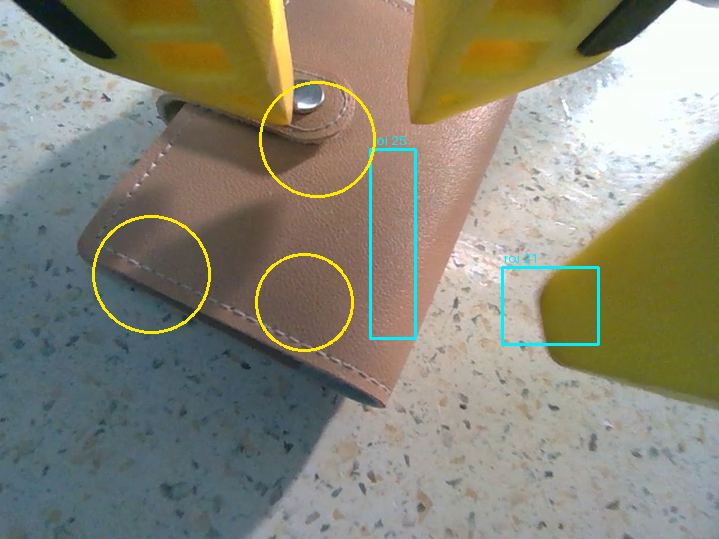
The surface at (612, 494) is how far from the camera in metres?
0.107 metres

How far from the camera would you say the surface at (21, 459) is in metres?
0.088 metres

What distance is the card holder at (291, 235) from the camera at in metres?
0.092 metres

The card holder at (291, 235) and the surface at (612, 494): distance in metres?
0.100 metres

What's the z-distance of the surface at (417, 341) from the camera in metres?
0.111 metres

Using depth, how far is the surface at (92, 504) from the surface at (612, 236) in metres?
0.108 metres

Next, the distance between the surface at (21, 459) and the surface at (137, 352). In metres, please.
0.029 metres

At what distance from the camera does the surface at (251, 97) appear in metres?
0.076 metres

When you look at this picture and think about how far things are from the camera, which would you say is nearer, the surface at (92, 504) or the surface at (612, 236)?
The surface at (612, 236)

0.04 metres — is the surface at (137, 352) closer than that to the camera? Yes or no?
No

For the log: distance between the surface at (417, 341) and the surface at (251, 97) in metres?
0.069 metres

